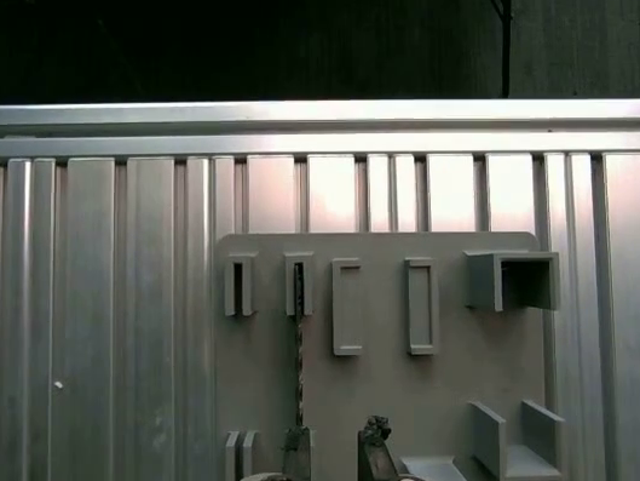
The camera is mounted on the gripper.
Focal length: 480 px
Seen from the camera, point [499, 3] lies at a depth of 1127 mm.
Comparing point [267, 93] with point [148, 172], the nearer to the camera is point [148, 172].
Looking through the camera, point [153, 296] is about 306 mm away.
